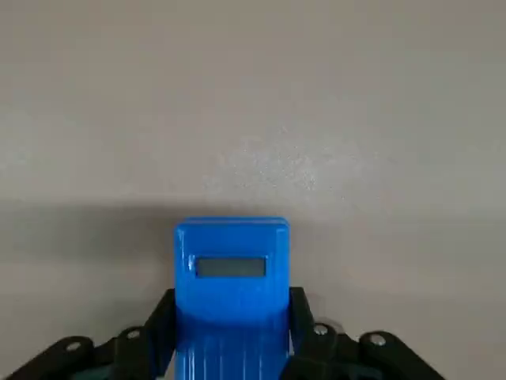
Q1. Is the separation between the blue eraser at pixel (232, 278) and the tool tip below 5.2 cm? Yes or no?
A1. yes

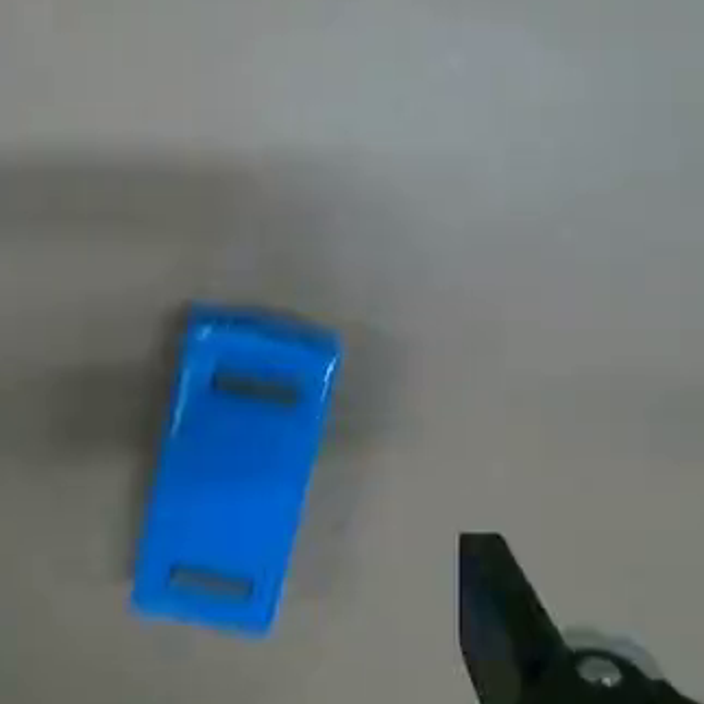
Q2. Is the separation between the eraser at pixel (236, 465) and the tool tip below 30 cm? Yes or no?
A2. yes

